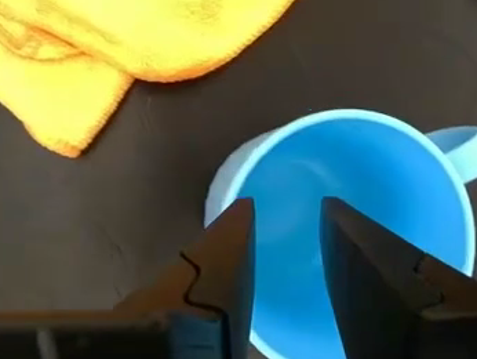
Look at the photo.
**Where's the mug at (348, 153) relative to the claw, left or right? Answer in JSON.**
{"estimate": "right"}

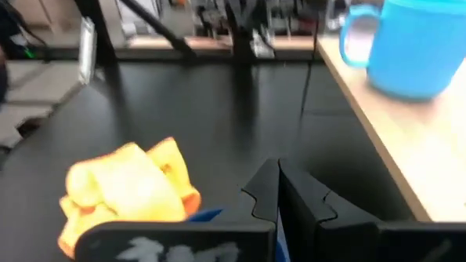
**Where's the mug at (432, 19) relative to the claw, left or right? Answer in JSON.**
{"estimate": "right"}

